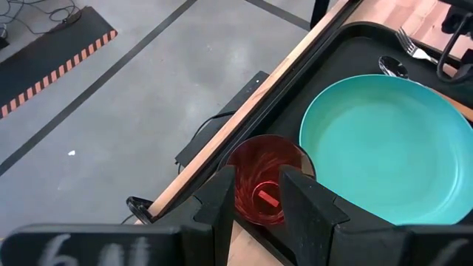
### offset fingertips→the spoon at 393,69, gripper frame, all three axes
(Unit: mm)
266mm right, 22mm up and 343mm forward in the hand's frame.

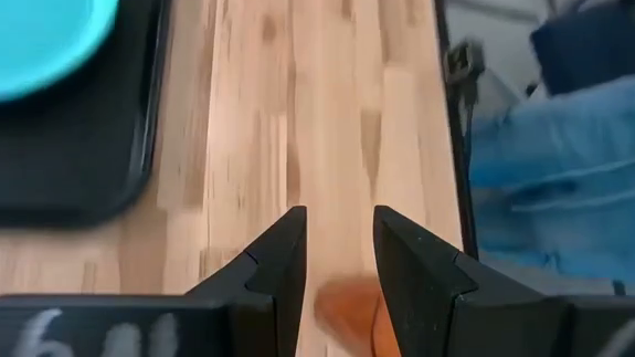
### offset fingertips→the plate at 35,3, gripper frame, all three axes
(Unit: mm)
294mm left, 83mm up and 298mm forward in the hand's frame.

